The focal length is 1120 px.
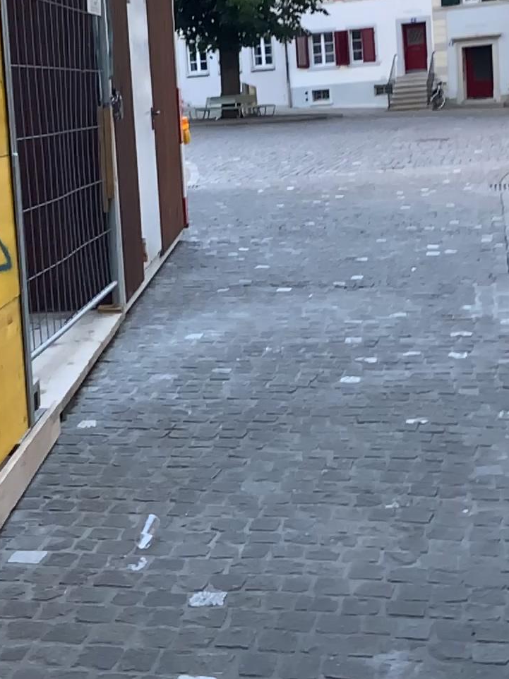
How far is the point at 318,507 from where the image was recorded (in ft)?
11.7

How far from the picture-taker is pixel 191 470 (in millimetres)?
3924

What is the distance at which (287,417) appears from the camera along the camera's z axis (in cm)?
438

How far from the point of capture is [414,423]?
4252 millimetres

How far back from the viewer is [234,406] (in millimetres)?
4533

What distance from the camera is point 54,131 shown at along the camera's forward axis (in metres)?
4.73

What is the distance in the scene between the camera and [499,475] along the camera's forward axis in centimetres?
376

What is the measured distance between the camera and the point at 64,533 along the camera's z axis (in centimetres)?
346
